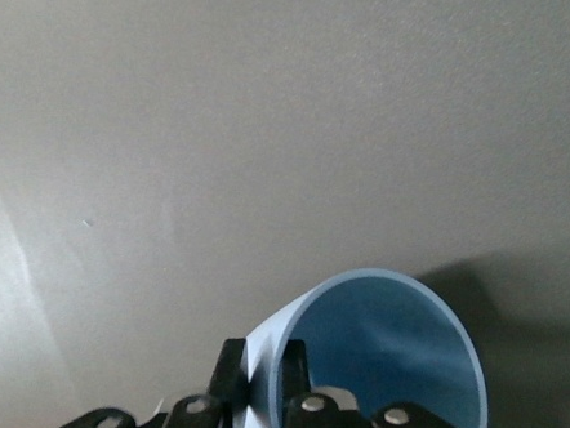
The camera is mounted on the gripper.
How far are the point at x=74, y=317 and the point at x=363, y=281 from each other (m)?
=> Looks like 0.34 metres.
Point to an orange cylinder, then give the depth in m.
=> I can't spot any orange cylinder.
